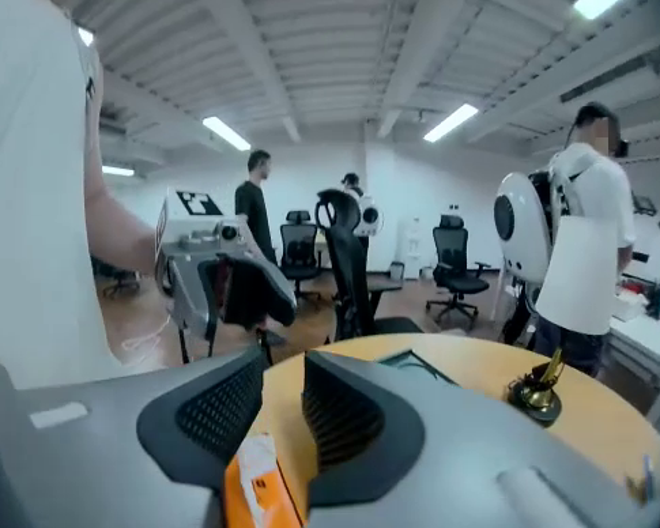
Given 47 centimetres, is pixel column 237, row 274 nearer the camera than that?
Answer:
Yes.
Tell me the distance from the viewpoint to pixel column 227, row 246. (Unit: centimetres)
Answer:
20.4 centimetres.
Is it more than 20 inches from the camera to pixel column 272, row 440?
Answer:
No.
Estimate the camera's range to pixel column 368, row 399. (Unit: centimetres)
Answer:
6.2 centimetres.
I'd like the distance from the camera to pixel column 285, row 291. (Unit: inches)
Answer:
7.5 inches.
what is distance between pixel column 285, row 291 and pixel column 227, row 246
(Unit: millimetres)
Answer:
83 millimetres.
